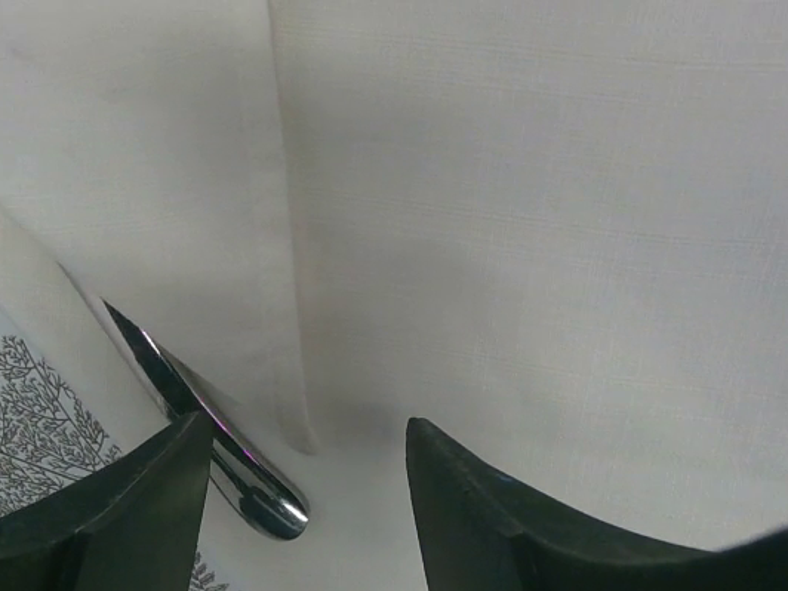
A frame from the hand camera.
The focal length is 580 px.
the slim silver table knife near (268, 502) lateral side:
left
